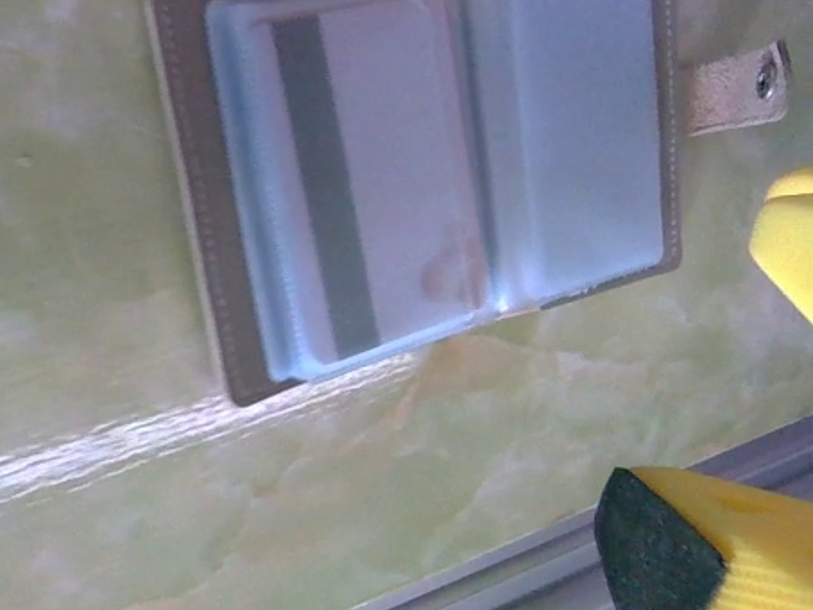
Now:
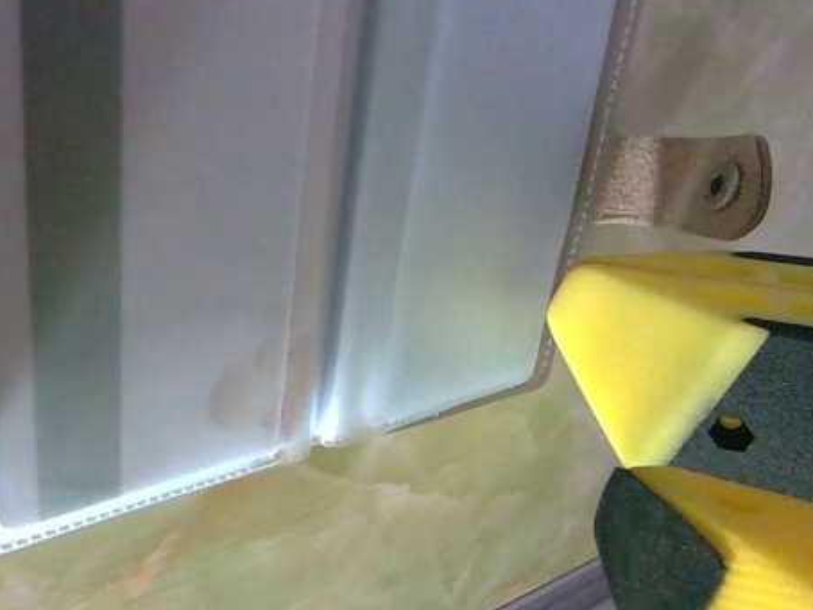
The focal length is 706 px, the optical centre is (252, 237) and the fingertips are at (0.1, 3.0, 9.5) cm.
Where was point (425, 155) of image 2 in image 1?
[528, 118]
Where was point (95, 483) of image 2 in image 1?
[366, 337]
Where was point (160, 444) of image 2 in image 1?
[397, 313]
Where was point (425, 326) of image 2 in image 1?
[558, 227]
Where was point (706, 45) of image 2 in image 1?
out of view
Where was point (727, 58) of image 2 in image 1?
out of view
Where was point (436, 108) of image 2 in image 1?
[527, 85]
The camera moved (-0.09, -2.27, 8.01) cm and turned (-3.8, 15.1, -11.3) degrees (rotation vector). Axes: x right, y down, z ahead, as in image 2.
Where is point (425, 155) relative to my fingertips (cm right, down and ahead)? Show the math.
In image 1: (528, 118)
Lens distortion: small
Corrected for the turn = (528, 118) rotated by (3.8, -15.1, 11.3) degrees = (353, 115)
Disparity in x = 353 − 425 = -72 px
Pixels from centre = 353 − 252 = 101 px
Depth = (focal length × move right − pixels from centre × move ahead) ÷ disparity = (706 × (-0.09) − 101 × 8.01) ÷ (-72) = (-63.54 − 809.01) ÷ (-72) = -872.55 ÷ (-72) = 12.1 cm
Right of the camera = (x − centre x) × depth ÷ focal length = (425 − 252) × 12.1 ÷ 706 = 3.0 cm
Down from the camera = (y − centre y) × depth ÷ focal length = (155 − 237) × 12.1 ÷ 706 = -1.4 cm
Offset = (right, down, depth) − fingertips = (3.0, -1.4, 12.1) − (0.1, 3.0, 9.5) = (2.9, -4.4, 2.6) cm
If I closed now, would that point be between the fingertips? no
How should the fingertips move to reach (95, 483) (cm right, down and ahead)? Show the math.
In image 1: (366, 337)
Lens distortion: small
Corrected for the turn = (366, 337) rotated by (3.8, -15.1, 11.3) degrees = (163, 291)
Disparity in y = 291 − 483 = -192 px
Pixels from centre = 291 − 237 = 54 px
Depth = (focal length × move down − pixels from centre × move ahead) ÷ disparity = (706 × (-2.27) − 54 × 8.01) ÷ (-192) = (-1602.62 − 432.54) ÷ (-192) = -2035.16 ÷ (-192) = 10.6 cm
Right of the camera = (x − centre x) × depth ÷ focal length = (95 − 252) × 10.6 ÷ 706 = -2.4 cm
Down from the camera = (y − centre y) × depth ÷ focal length = (483 − 237) × 10.6 ÷ 706 = 3.7 cm
Offset = (right, down, depth) − fingertips = (-2.4, 3.7, 10.6) − (0.1, 3.0, 9.5) = (-2.5, 0.7, 1.1) cm
If I closed now, would that point be between the fingertips? maybe
